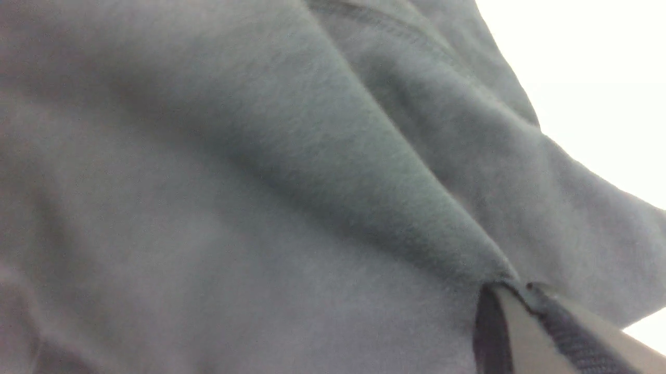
### Give me the depth of pixel column 596, row 336. Tell me briefly.
I'd estimate 8.7 cm.

### closest to cam between pixel column 580, row 340 and pixel column 563, row 118? Tell me briefly.
Pixel column 580, row 340 is nearer the lens.

### Pixel column 560, row 34 is how far from the camera? Tell me briefly.
It's 20.4 cm away.

### What distance is there between pixel column 587, row 322 and pixel column 563, row 118? Tell me briefly.
It comes to 13.8 cm.

### What distance separates pixel column 572, row 102 from the camera? Tell me briefly.
About 20.7 cm from the camera.

